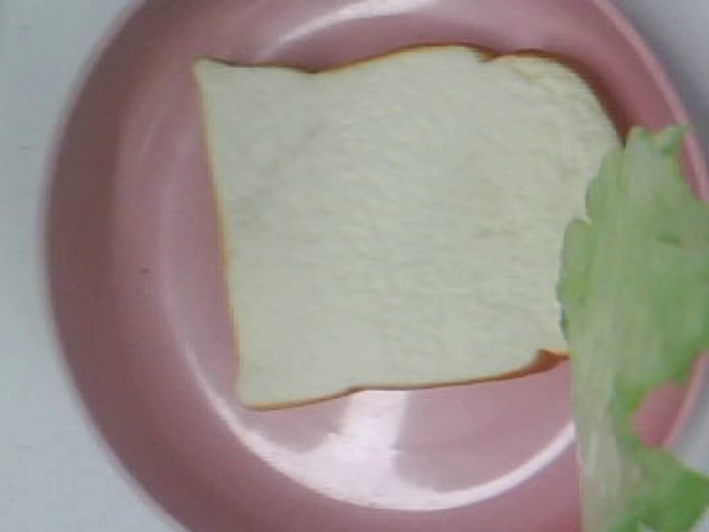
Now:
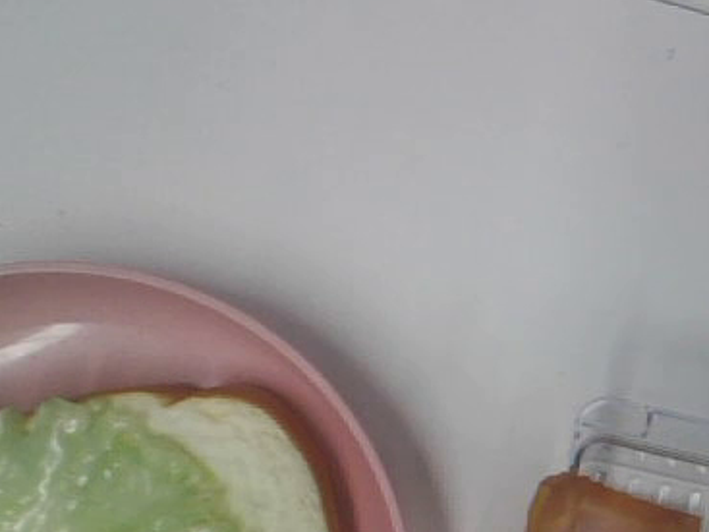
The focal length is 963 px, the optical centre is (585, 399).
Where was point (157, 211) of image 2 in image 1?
out of view
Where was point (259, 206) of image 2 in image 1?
out of view
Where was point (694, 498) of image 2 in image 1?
out of view
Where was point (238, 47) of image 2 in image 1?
out of view
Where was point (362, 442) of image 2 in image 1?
[680, 109]
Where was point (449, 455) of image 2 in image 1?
out of view
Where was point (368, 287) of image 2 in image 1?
out of view
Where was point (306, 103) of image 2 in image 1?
out of view
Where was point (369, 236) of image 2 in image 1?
out of view
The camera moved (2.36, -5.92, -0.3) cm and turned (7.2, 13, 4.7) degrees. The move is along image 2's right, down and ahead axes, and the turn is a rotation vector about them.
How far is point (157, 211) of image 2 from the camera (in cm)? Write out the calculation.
Same point in image 1: out of view, so can't triangulate
Estimated depth ~ 31.5 cm
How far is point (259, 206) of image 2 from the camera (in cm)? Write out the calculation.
Same point in image 1: out of view, so can't triangulate
Estimated depth ~ 32.0 cm
